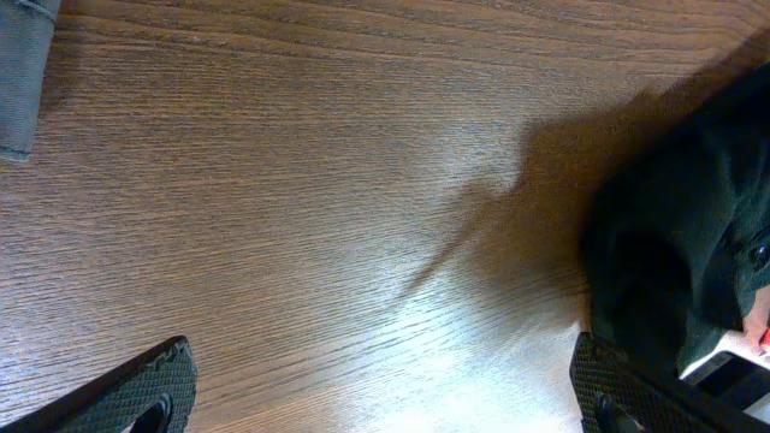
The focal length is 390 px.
Question: Determine how far the end effector tips are from the black garment at pixel (677, 236). Roughly is fine.
Answer: Roughly 219 millimetres

